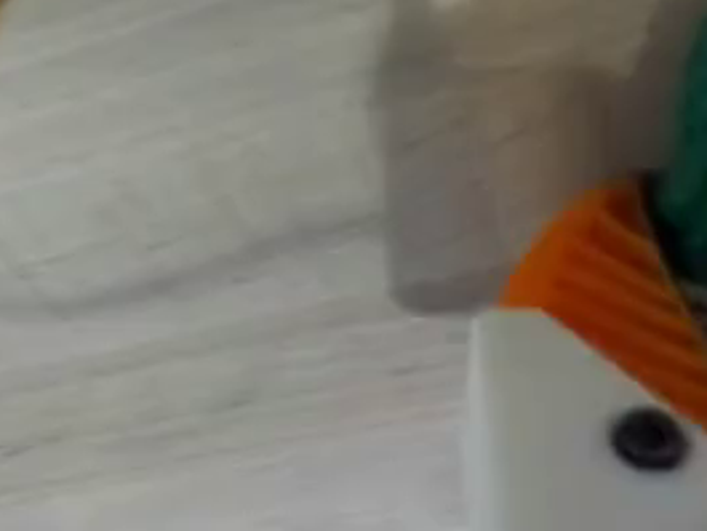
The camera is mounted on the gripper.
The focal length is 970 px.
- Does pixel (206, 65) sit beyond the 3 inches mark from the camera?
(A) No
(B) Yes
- B
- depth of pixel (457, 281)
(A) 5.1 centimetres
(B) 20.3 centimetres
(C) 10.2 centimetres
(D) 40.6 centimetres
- B
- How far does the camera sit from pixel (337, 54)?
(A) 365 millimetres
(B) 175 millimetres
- B
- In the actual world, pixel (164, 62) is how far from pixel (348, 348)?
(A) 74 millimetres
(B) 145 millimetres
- A
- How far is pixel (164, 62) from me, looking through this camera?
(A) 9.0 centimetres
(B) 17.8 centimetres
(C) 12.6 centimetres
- B
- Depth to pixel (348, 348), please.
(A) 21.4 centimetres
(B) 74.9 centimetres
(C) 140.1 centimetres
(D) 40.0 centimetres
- A
